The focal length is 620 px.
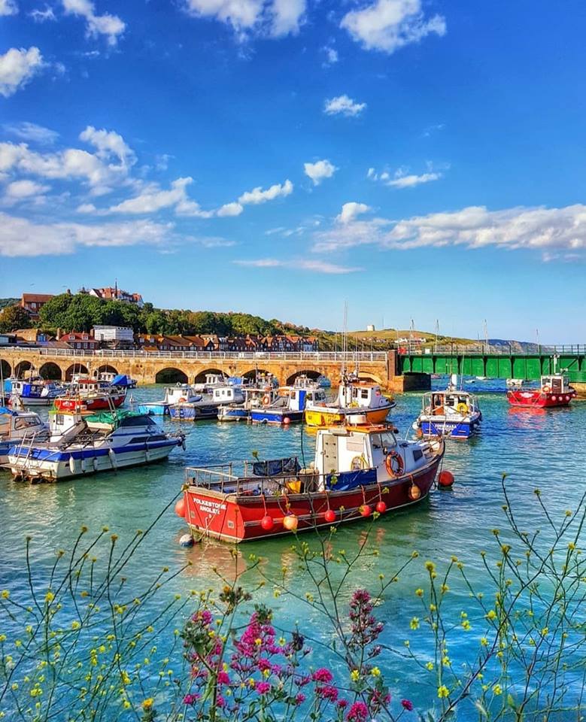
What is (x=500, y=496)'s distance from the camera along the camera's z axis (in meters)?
23.8

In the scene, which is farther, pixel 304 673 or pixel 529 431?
pixel 529 431

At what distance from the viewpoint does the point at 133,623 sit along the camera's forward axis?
12578 millimetres

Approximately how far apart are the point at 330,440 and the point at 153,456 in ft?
41.5

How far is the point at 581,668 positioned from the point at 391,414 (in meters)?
43.2

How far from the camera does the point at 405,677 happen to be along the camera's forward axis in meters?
10.7

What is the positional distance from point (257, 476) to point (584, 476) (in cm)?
1629

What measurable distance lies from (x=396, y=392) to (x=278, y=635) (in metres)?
64.4

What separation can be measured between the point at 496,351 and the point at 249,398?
35.8 metres

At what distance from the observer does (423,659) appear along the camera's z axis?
11.1 m

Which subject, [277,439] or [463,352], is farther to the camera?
[463,352]

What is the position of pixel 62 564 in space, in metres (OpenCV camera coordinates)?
(-6.00, 5.29, 16.22)

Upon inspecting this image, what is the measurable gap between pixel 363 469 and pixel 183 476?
1098cm

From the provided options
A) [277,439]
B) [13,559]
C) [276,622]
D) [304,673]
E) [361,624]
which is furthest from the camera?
[277,439]

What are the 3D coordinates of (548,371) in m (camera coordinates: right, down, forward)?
(28.90, 1.24, 70.75)

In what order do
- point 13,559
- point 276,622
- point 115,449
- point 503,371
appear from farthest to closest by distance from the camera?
point 503,371
point 115,449
point 13,559
point 276,622

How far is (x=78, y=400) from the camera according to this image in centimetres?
3862

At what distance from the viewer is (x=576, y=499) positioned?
2327 centimetres

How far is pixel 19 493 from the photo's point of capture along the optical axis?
24688 millimetres

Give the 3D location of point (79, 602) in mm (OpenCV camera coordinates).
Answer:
(-4721, 5344, 13797)

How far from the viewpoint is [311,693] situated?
33.0 feet

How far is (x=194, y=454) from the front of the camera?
3438 centimetres

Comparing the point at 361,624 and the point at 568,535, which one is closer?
the point at 361,624
